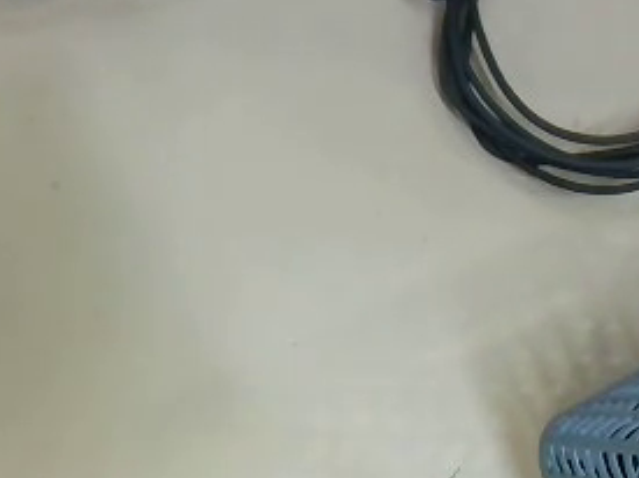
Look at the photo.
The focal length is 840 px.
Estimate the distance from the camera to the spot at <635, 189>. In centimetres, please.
37.9 centimetres or so.
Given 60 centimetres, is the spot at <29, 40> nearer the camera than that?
Yes
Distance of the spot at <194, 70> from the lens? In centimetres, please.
It's roughly 36.3 centimetres from the lens.
